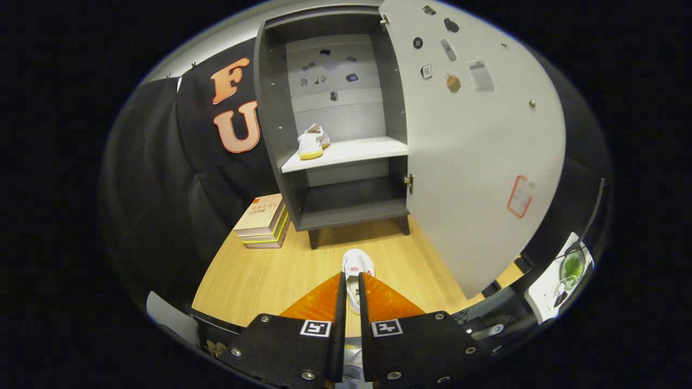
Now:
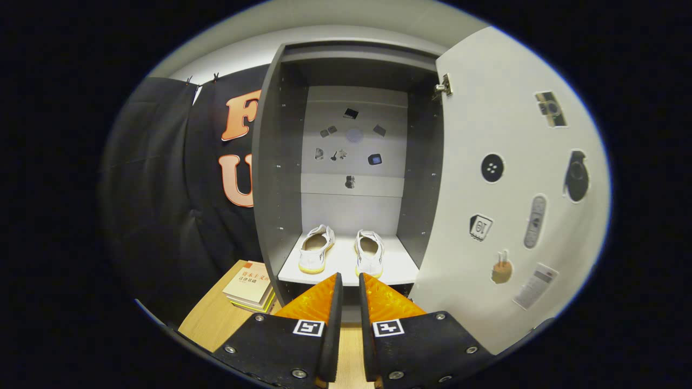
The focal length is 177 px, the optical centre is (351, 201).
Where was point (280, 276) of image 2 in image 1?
[283, 168]
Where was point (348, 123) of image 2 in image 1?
[324, 58]
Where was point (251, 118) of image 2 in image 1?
[237, 79]
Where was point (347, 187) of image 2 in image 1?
[333, 100]
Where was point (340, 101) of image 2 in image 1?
[314, 47]
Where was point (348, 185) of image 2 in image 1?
[333, 98]
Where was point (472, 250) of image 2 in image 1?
[429, 88]
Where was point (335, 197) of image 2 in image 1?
[324, 110]
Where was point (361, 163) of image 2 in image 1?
[341, 82]
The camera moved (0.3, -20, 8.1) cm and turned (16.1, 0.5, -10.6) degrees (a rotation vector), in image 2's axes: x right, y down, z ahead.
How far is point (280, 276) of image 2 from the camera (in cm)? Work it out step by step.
Match in image 1: (283, 168)
Lens distortion: too large to triangulate
Estimated depth ≈ 33.8 cm
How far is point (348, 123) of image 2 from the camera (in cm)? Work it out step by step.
Match in image 1: (324, 58)
Lens distortion: too large to triangulate
Estimated depth ≈ 54.1 cm
